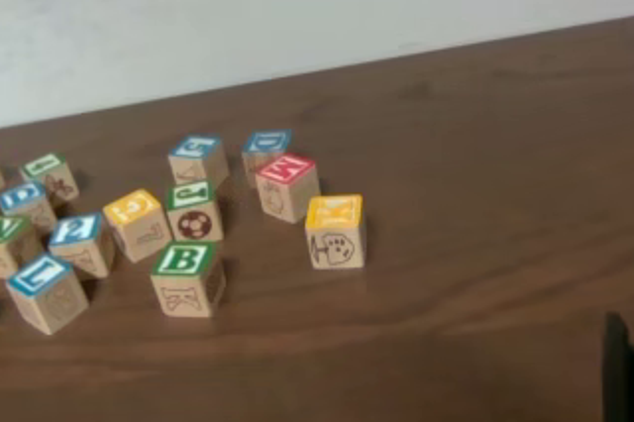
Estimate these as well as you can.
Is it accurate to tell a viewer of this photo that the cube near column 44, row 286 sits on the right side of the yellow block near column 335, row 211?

no

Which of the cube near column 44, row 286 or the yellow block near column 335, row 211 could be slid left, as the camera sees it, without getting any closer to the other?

the cube

